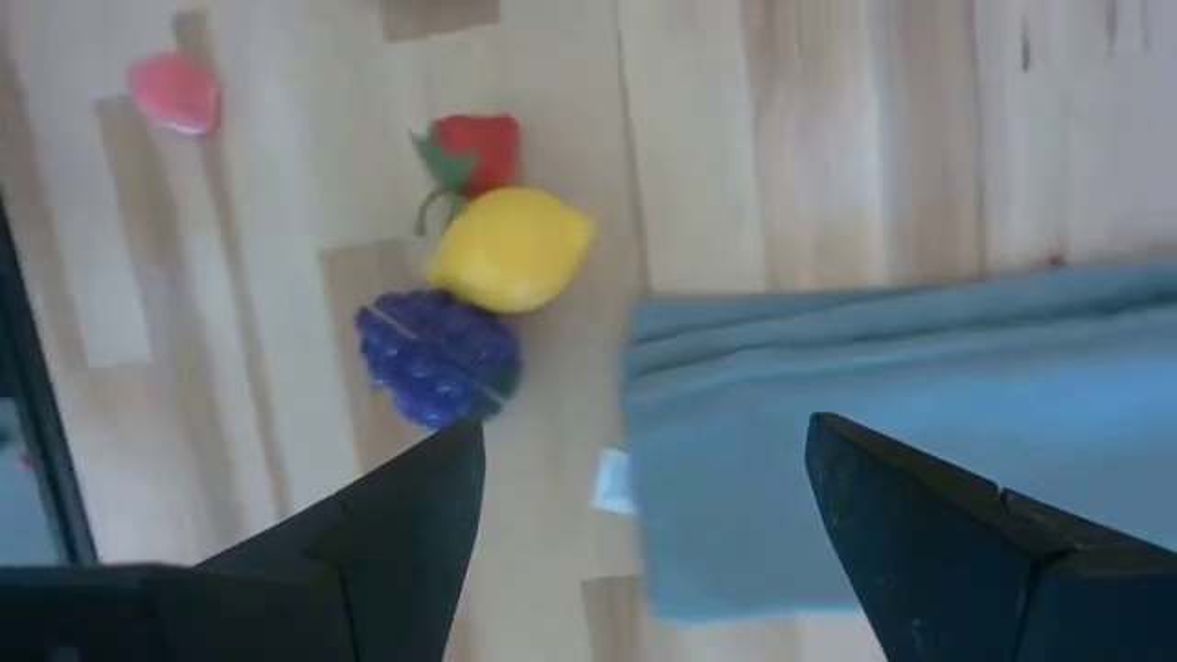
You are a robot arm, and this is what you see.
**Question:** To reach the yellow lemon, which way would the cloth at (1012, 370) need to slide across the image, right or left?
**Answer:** left

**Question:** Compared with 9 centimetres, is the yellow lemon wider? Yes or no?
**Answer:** No.

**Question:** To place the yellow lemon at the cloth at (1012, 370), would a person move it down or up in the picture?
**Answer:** down

